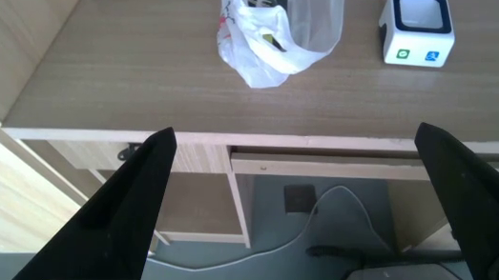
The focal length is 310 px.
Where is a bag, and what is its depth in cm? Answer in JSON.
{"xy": [304, 30], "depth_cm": 53.8}
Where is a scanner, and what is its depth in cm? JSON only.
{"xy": [418, 25], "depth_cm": 47.8}
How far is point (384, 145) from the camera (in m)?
0.441
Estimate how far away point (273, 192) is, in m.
1.137
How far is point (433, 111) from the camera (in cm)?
46.0
